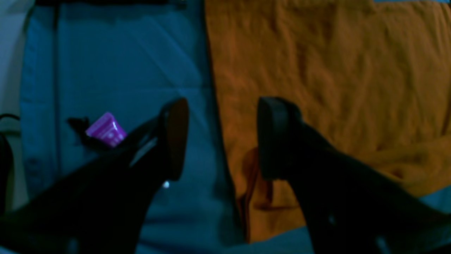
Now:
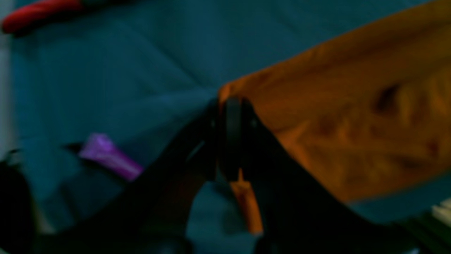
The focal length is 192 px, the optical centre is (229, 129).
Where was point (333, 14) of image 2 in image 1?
[325, 56]
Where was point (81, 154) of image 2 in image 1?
[87, 131]
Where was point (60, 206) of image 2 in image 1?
[45, 185]
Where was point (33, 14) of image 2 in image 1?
out of view
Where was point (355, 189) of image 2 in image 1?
hidden
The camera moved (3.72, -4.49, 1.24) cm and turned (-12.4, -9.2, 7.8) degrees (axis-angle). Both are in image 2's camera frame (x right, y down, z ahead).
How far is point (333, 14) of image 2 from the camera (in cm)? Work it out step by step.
Same point in image 1: (325, 56)
Lens distortion: small
Corrected for the turn = (325, 56) rotated by (12.4, 9.2, -7.8) degrees = (367, -27)
Disparity in y = -27 - 14 = -41 px
Pixels from centre = -27 - 129 = -156 px
Depth = (focal length * move down - pixels from centre * move ahead) / disparity = (192 * (-4.49) - (-156) * 1.24) / (-41) = (-862.08 - (-193.44)) / (-41) = -668.64 / (-41) = 16.3 cm
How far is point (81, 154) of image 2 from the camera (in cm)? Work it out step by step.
Same point in image 1: (87, 131)
Lens distortion: small
Corrected for the turn = (87, 131) rotated by (12.4, 9.2, -7.8) degrees = (128, 107)
Disparity in x = 128 - 81 = 47 px
Pixels from centre = 128 - 229 = -101 px
Depth = (focal length * move right - pixels from centre * move ahead) / disparity = (192 * 3.72 - (-101) * 1.24) / 47 = (714.24 - (-125.24)) / 47 = 839.48 / 47 = 17.9 cm
